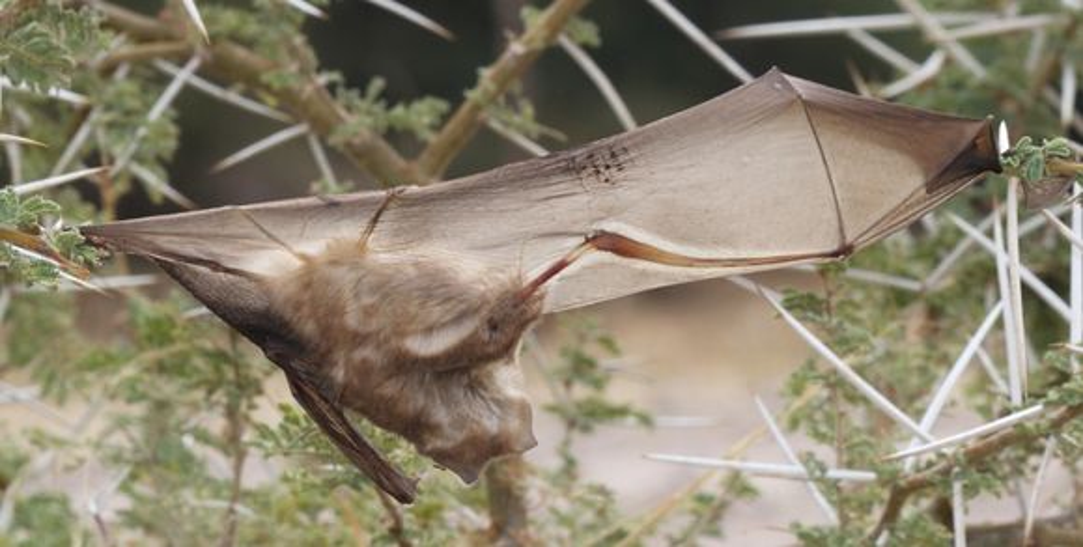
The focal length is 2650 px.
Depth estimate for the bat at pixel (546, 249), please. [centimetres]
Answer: Roughly 55.3 cm from the viewpoint.
